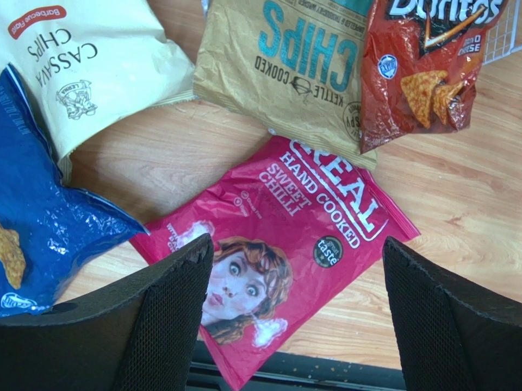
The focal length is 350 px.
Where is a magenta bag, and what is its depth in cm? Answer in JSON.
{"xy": [273, 237], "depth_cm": 35.0}
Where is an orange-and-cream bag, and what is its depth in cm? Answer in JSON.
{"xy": [76, 57], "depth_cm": 26.6}
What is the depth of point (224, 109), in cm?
37.3
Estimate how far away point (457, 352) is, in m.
0.080
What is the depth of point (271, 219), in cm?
35.5
